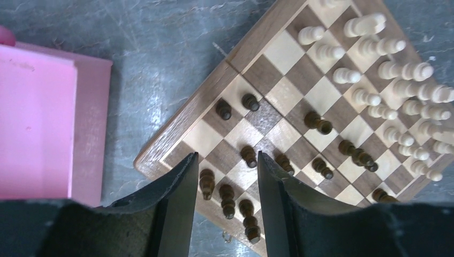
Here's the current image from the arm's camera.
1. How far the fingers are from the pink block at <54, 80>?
It measures 7.8 inches.
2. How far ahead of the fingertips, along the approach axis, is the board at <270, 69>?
About 4.2 inches, forward only.
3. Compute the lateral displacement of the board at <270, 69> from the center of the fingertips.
Roughly 1.6 inches to the right.
